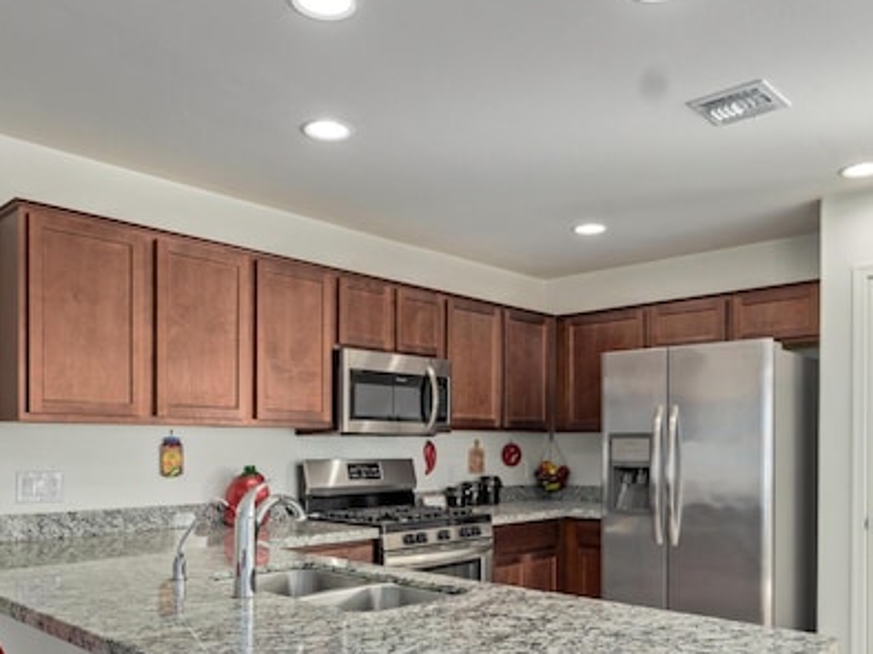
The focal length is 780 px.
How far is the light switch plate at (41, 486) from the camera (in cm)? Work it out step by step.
Endpoints: (15, 486), (62, 486)
Real size ≈ 18.7 cm
Size in pixels = 62 - 15 = 47 px
Depth = focal length · real size / size in pixels = 780 · 18.7 / 47 = 310.3 cm
